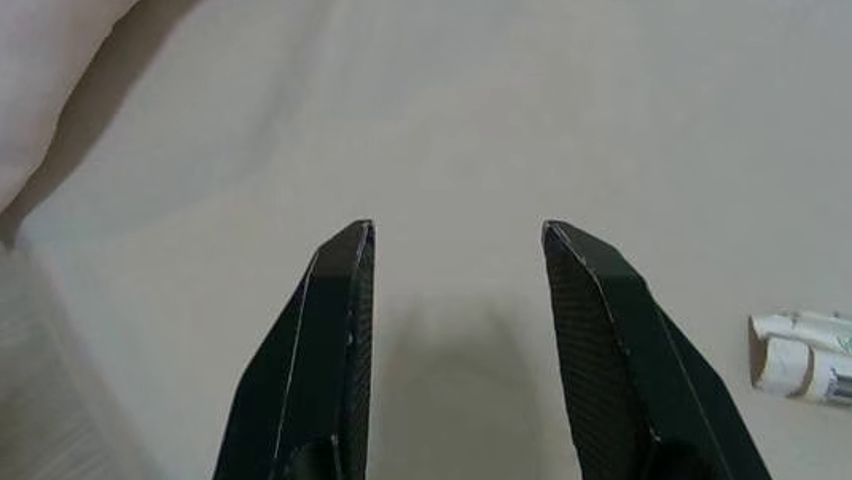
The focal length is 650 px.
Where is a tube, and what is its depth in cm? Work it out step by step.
Pixel: (838, 364)
Edge pixels: (826, 405), (843, 318)
Size in pixels = √((843 − 826)² + (405 − 318)²) = 89 px
Actual size ≈ 3.1 cm
Distance = focal length × actual size / size in pixels = 650 × 3.1 / 89 = 22.6 cm
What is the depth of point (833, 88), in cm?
30.7
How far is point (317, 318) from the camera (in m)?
0.081
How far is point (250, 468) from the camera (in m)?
0.065
